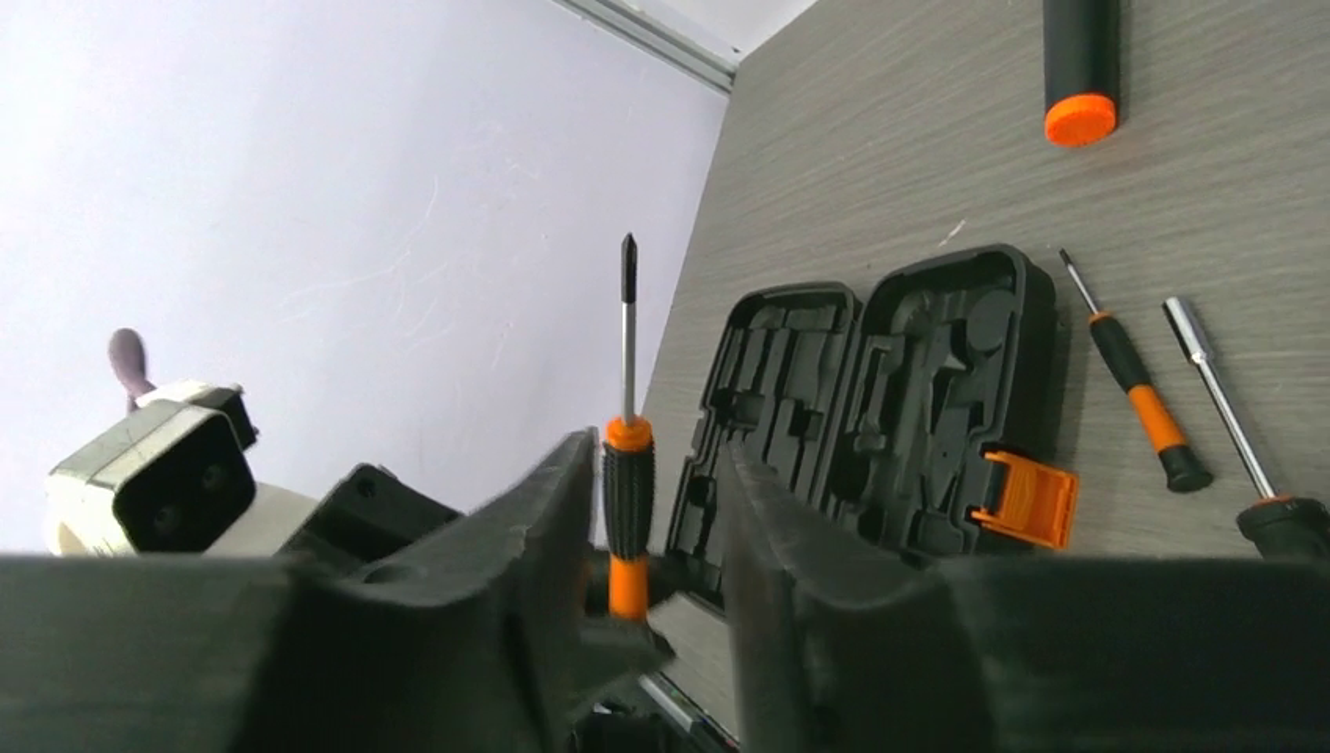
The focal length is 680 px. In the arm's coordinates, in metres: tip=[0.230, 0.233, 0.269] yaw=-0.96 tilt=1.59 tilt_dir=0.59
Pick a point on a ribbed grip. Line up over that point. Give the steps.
Ribbed grip: at (629, 466)
Where the gripper would land: (1278, 653)
Error right in the image ≈ -0.014 m
Error up in the image ≈ 0.005 m
Image right, in the arm's axes = (cos(yaw), sin(yaw)) = (cos(-0.96), sin(-0.96)) = (0.574, -0.819)
Image up, in the arm's axes = (-sin(yaw), cos(yaw)) = (0.819, 0.574)
Move = error right × image right + error up × image up = -0.014 × (0.574, -0.819) + 0.005 × (0.819, 0.574) = (-0.004, 0.014) m
New position = tip + move = (0.230, 0.233) + (-0.004, 0.014) = (0.226, 0.247) m
Distance to move = √((-0.004)² + 0.014²) = 0.015 m
Already lined up (within 0.02 m)? 0.015 < 0.02, so yes
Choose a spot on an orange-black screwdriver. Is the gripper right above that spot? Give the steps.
Orange-black screwdriver: at (1189, 477)
Where the gripper would land: (1278, 653)
Error right in the image ≈ 0.010 m, after correcting for the viewing angle (in raw pixels, the point is left of the landing spot)
Error up in the image ≈ 0.064 m
Image right, in the arm's axes = (cos(yaw), sin(yaw)) = (cos(-0.96), sin(-0.96)) = (0.574, -0.819)
Image up, in the arm's axes = (-sin(yaw), cos(yaw)) = (0.819, 0.574)
Move = error right × image right + error up × image up = 0.010 × (0.574, -0.819) + 0.064 × (0.819, 0.574) = (0.058, 0.029) m
New position = tip + move = (0.230, 0.233) + (0.058, 0.029) = (0.288, 0.262) m
Distance to move = √(0.058² + 0.029²) = 0.065 m
Lined up (within 0.02 m)? 0.065 ≥ 0.02, so no
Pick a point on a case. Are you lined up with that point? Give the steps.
Case: at (888, 396)
Where the gripper would land: (1278, 653)
Error right in the image ≈ -0.106 m
Error up in the image ≈ 0.182 m
Image right, in the arm's axes = (cos(yaw), sin(yaw)) = (cos(-0.96), sin(-0.96)) = (0.574, -0.819)
Image up, in the arm's axes = (-sin(yaw), cos(yaw)) = (0.819, 0.574)
Move = error right × image right + error up × image up = -0.106 × (0.574, -0.819) + 0.182 × (0.819, 0.574) = (0.088, 0.191) m
New position = tip + move = (0.230, 0.233) + (0.088, 0.191) = (0.318, 0.424) m
Distance to move = √(0.088² + 0.191²) = 0.210 m
Lined up (within 0.02 m)? 0.210 ≥ 0.02, so no
